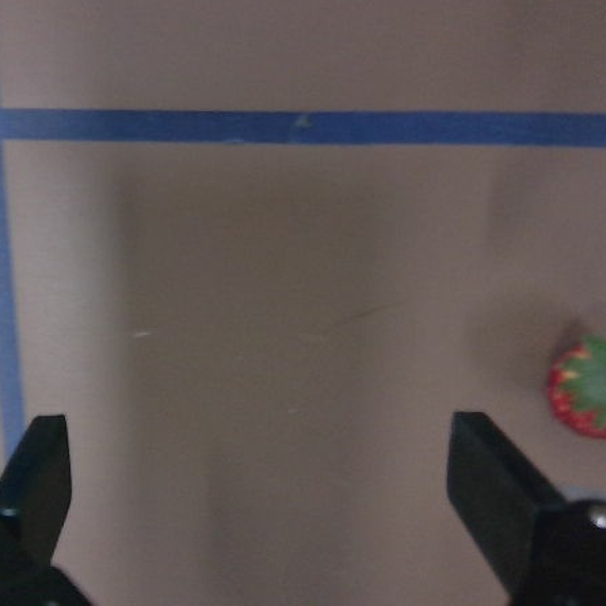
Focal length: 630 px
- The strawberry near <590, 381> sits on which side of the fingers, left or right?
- Right
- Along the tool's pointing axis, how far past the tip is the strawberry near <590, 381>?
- Approximately 37 mm
